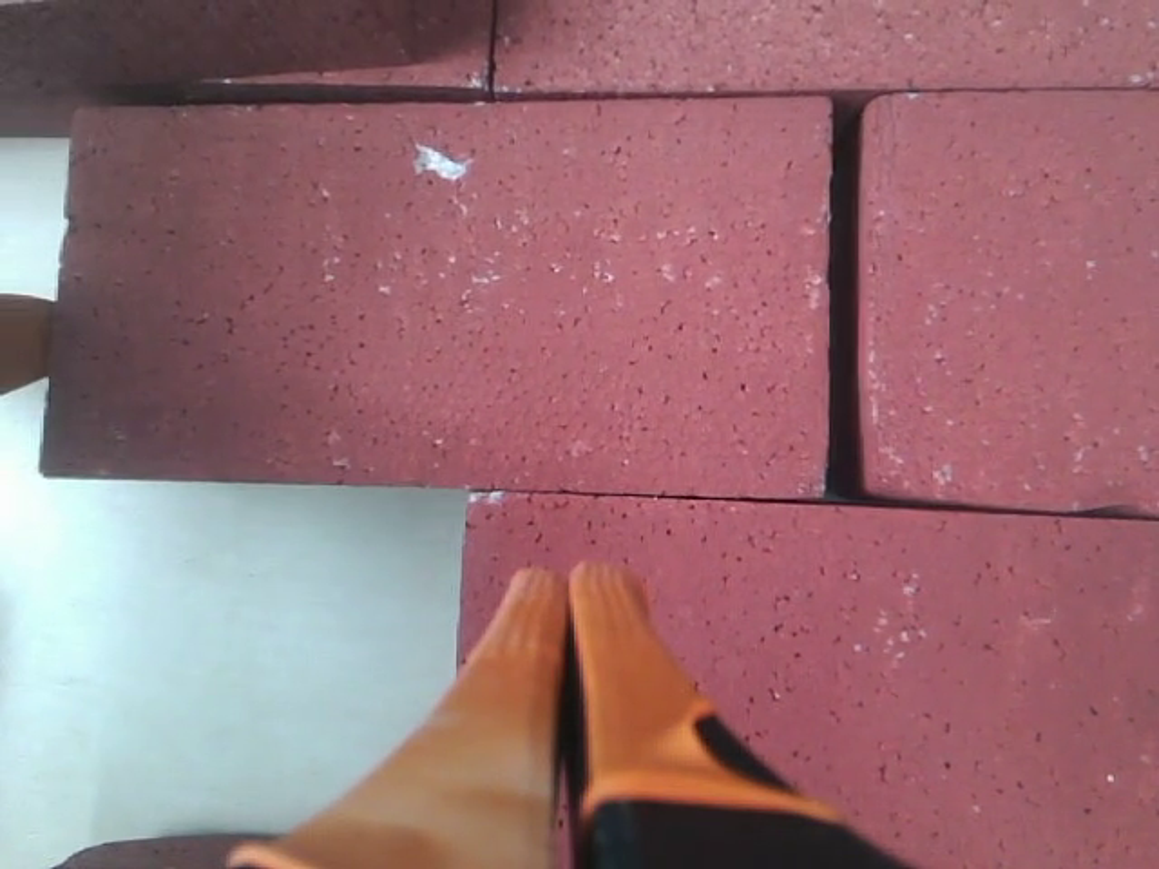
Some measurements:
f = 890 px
Before I go further, how long is the propped dark-red paver near (556, 297)?
a) 23.5 centimetres
b) 51.1 centimetres
a) 23.5 centimetres
How wide is the propped dark-red paver near (556, 297) where the fingers would close on it?
a) 22.8 centimetres
b) 11.6 centimetres
b) 11.6 centimetres
Please estimate how far the propped dark-red paver near (556, 297) lies from the brick near (1011, 203).
a) 13.0 centimetres
b) 22.7 centimetres
a) 13.0 centimetres
